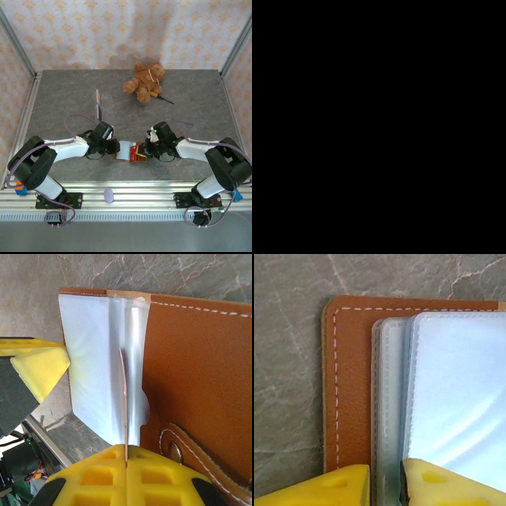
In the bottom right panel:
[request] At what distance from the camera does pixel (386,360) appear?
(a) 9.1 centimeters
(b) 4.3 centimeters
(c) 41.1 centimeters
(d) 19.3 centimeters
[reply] (a) 9.1 centimeters
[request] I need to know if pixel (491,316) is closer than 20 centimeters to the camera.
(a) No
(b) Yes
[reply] (b) Yes
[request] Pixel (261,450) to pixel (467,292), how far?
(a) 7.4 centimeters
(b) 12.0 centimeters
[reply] (a) 7.4 centimeters
